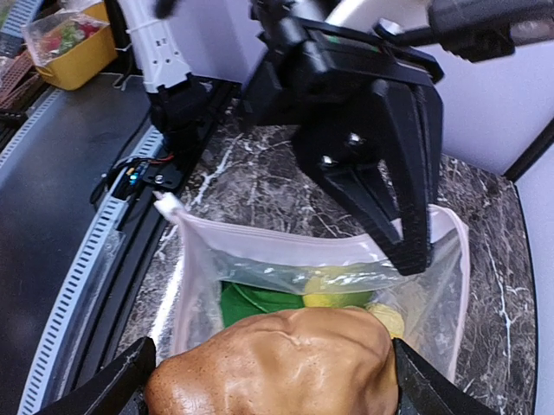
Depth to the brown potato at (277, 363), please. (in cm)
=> I'd estimate 7 centimeters.
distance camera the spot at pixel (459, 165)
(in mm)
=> 561 millimeters from the camera.
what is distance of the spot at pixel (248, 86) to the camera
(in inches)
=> That's 5 inches.
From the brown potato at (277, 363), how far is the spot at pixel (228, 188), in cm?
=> Straight line: 43 centimeters.
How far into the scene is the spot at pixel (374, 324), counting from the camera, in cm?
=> Close to 8 centimeters.
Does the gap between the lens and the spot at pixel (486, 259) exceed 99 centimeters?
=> no
